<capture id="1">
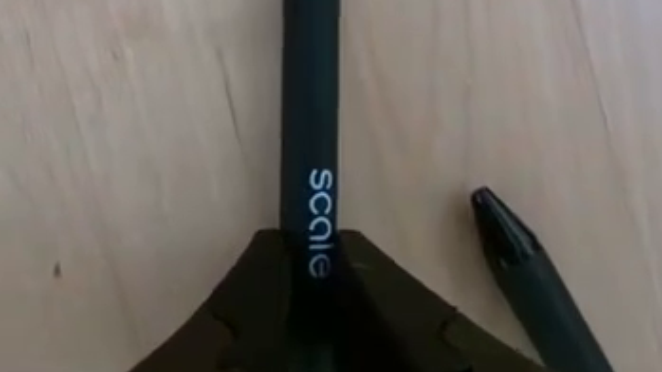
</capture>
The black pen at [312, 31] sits 0.095 m from the camera.
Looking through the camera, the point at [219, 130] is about 0.098 m away.
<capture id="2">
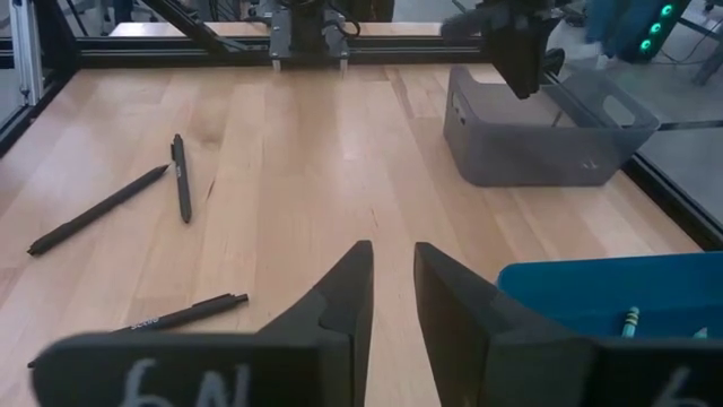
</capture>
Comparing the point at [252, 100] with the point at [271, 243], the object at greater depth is the point at [252, 100].
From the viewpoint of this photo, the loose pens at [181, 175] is 0.387 m away.
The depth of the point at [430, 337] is 0.090 m.
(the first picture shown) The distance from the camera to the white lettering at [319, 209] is 0.097 m.
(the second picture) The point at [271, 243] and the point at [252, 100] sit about 0.265 m from each other.
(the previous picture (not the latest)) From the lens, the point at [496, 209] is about 0.104 m away.
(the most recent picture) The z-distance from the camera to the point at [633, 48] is 2.899 m.
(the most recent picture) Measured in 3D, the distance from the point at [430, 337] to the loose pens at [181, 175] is 0.368 m.
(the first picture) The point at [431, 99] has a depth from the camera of 0.105 m.
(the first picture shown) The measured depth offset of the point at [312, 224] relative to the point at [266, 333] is 0.028 m.
